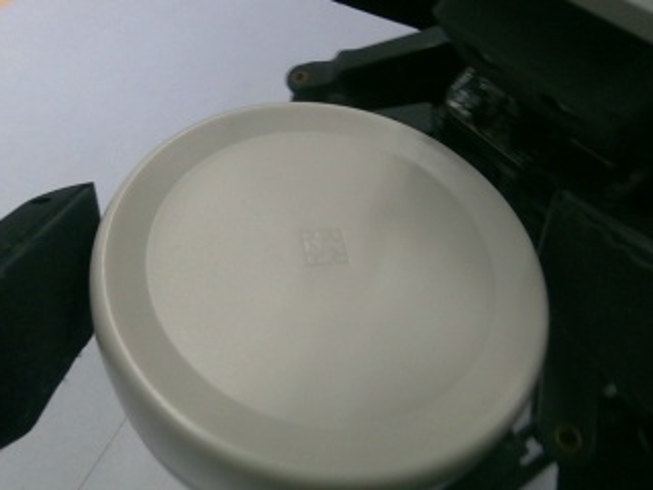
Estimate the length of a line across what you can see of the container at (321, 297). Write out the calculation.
True span ≈ 7.4 cm
Edge pixels: (92, 296), (545, 296)
Span in the image = 545 - 92 = 453 px
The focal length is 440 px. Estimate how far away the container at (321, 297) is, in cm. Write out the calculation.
Distance = focal length · true span / span in the image = 440 · 7.4 / 453 = 7.2 cm
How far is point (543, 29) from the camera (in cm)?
7.9
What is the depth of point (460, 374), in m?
0.07
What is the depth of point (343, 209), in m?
0.08
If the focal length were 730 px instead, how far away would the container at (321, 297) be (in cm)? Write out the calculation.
Distance = focal length · true span / span in the image = 730 · 7.4 / 453 = 11.9 cm
